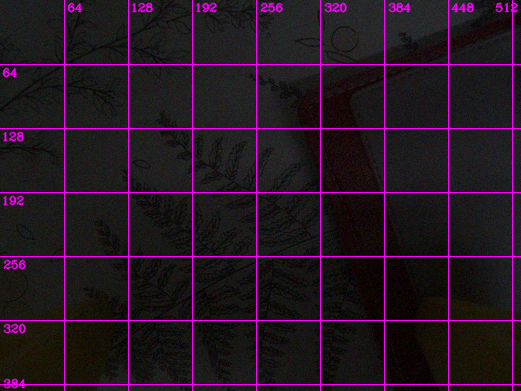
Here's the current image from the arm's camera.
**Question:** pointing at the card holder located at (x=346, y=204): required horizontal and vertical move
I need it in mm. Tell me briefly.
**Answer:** Adjust 21 millimeters right and 31 millimeters up.

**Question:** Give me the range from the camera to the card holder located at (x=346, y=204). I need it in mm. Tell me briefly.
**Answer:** I'd estimate 88 millimeters.

